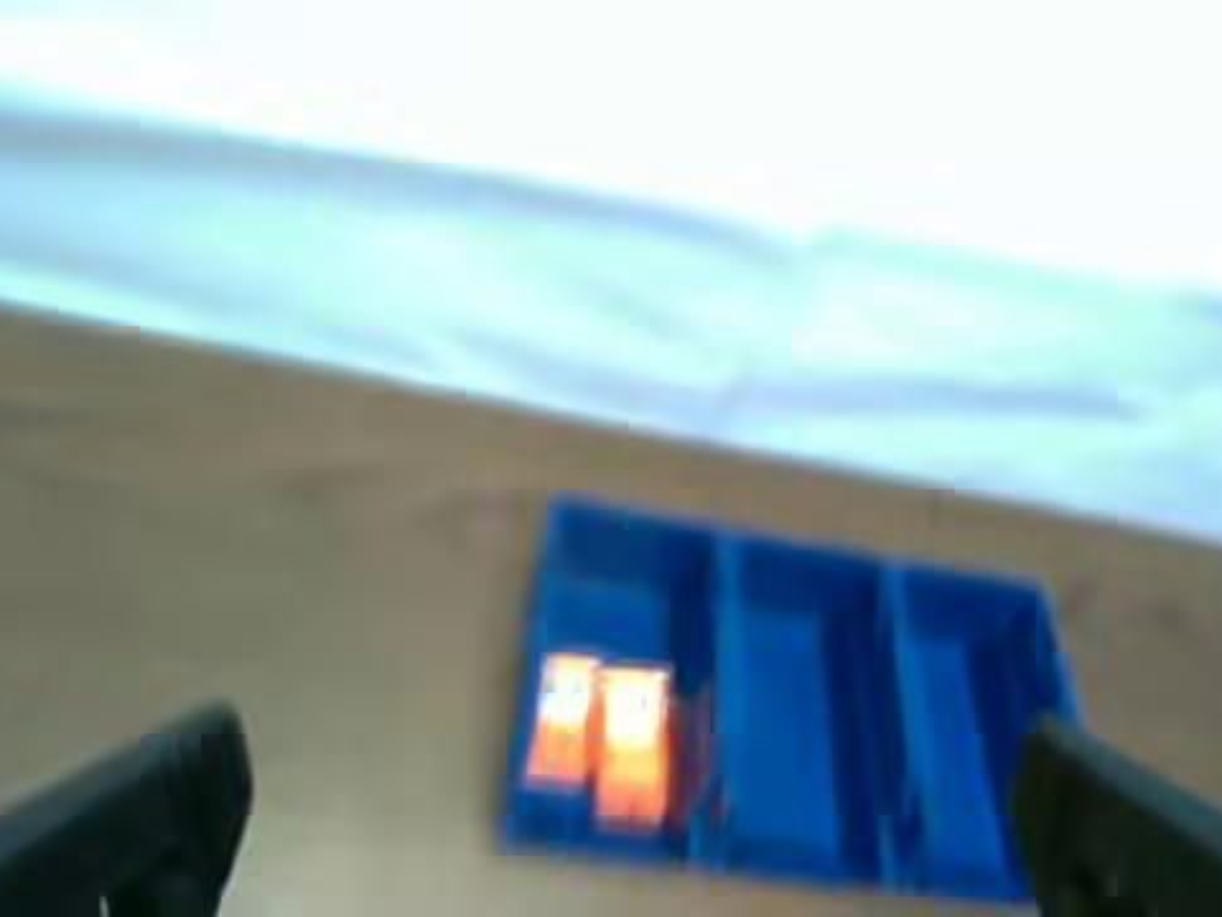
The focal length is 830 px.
What length does the orange box seen at 637,737 have in inches? Just the number.
3.0
Is the orange box seen at 637,737's width under 0.6 in? Reply YES or NO.
NO
